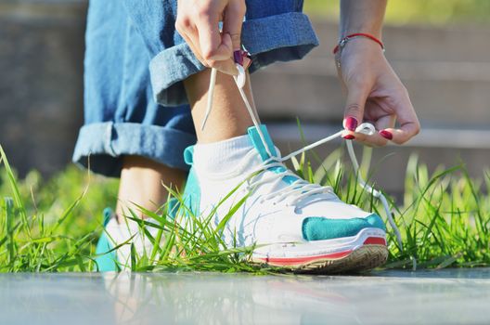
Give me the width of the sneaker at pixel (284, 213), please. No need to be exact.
0.1 meters
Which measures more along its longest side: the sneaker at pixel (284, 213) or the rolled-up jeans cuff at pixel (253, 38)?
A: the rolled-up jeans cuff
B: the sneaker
B
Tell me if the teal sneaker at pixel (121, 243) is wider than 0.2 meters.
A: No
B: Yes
A
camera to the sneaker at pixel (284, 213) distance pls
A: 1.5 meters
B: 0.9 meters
A
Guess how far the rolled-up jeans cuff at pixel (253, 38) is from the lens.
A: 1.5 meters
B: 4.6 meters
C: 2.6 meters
A
